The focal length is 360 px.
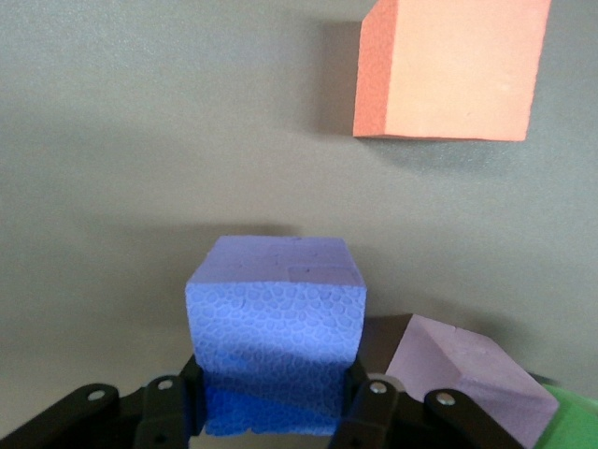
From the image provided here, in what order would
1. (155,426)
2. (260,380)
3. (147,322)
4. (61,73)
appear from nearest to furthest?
1. (155,426)
2. (260,380)
3. (61,73)
4. (147,322)

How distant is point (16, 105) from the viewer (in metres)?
0.183

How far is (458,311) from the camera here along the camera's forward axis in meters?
0.237

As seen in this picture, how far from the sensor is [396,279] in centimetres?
22.7

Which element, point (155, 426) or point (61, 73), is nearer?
point (155, 426)

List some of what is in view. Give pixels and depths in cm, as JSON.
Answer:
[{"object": "purple block", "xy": [276, 327], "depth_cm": 12.0}]

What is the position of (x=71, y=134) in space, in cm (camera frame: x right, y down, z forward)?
(-12.1, -5.0, 18.9)

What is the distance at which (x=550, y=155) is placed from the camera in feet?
0.711

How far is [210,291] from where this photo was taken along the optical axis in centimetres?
11.6

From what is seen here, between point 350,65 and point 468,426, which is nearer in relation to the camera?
point 468,426

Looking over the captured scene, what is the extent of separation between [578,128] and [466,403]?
19.5cm

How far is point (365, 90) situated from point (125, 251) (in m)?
0.157

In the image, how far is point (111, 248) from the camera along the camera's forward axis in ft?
0.672

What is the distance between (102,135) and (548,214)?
0.266 metres

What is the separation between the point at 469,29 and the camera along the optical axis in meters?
0.139

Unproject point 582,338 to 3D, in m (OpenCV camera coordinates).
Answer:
(0.196, 0.077, 0.251)

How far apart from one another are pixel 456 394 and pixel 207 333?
80 mm

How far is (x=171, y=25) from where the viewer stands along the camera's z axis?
181mm
